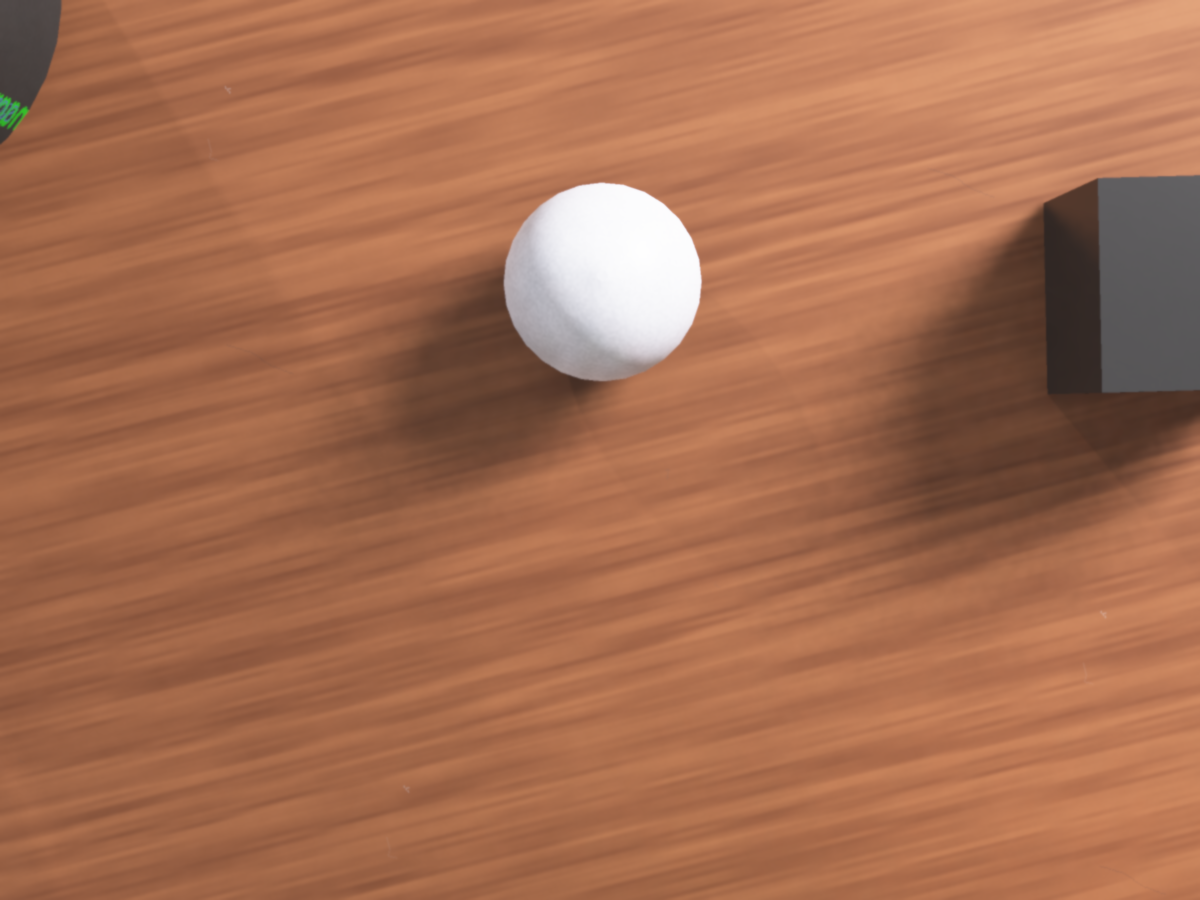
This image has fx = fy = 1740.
Need depth of the ball at 602,282 from the camera. I need it in cm. Answer in JSON. -> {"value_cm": 33}
Need depth of the surface at 1181,239 from the camera. I need it in cm. Answer in JSON. -> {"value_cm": 33}
Need depth of the surface at 654,363 from the camera. I need it in cm. Answer in JSON. -> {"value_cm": 35}
Need depth of the surface at 42,571 from the camera. I need it in cm. Answer in JSON. -> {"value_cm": 38}
Need depth of the surface at 752,565 from the camera. I need it in cm. Answer in JSON. -> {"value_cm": 38}
Need depth of the surface at 663,399 from the camera. I need it in cm. Answer in JSON. -> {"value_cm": 37}
